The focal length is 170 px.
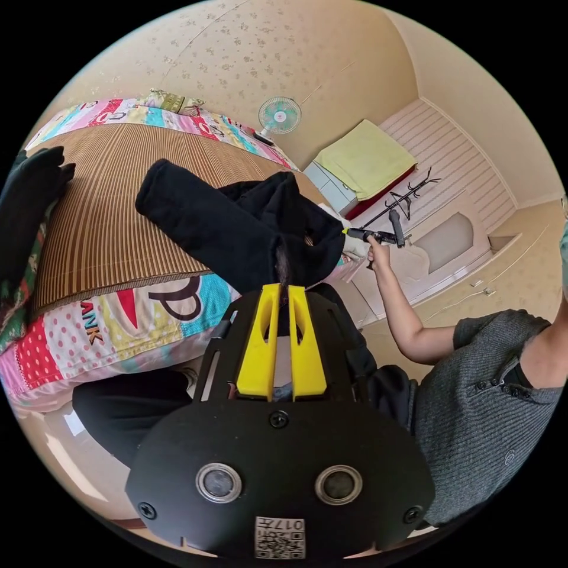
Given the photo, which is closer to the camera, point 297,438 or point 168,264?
point 297,438

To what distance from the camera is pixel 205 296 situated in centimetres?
33.4

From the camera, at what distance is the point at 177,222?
30.3 centimetres

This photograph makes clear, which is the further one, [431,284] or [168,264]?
[431,284]

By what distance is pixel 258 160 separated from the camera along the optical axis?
0.95 m

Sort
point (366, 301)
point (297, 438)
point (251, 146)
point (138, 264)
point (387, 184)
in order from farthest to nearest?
point (366, 301), point (387, 184), point (251, 146), point (138, 264), point (297, 438)

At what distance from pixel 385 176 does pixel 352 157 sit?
0.58m

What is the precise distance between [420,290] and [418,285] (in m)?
0.11

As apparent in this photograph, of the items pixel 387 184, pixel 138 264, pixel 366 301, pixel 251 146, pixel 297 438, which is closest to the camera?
pixel 297 438

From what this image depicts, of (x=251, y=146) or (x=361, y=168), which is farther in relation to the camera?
(x=361, y=168)

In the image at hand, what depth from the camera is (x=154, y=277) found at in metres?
0.27

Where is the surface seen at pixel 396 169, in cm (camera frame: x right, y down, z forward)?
(160.4, -172.4, 170.6)

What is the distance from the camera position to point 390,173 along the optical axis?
5.810ft

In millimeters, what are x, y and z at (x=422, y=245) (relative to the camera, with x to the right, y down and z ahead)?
(2123, -673, 2024)

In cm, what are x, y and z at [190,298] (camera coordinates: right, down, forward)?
(-19.4, 1.9, 31.0)

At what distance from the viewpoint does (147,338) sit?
0.23 metres

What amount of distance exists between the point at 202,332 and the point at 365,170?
9.133ft

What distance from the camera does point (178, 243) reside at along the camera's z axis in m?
0.33

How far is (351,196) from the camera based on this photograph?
2092 mm

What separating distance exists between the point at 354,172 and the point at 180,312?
2751 mm

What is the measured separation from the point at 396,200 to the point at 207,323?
288.4 cm

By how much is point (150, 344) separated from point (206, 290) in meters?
0.16

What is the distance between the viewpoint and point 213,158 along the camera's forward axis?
2.036 ft
